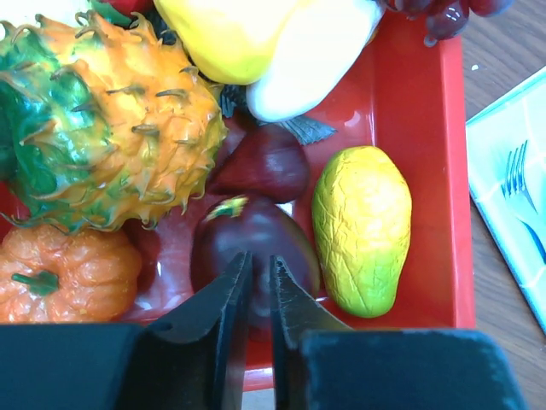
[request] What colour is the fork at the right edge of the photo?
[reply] Blue
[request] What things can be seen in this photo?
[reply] A red tray holds a spiky pineapple-like fruit, a small orange pumpkin, dark purple fruits, a yellow-green mango and other toy produce, with dark grapes at its edge and a light blue tray with a fork beside it.
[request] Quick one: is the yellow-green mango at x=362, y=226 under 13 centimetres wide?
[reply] yes
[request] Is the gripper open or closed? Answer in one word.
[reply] Open
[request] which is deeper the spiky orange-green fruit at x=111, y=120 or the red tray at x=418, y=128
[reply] the red tray
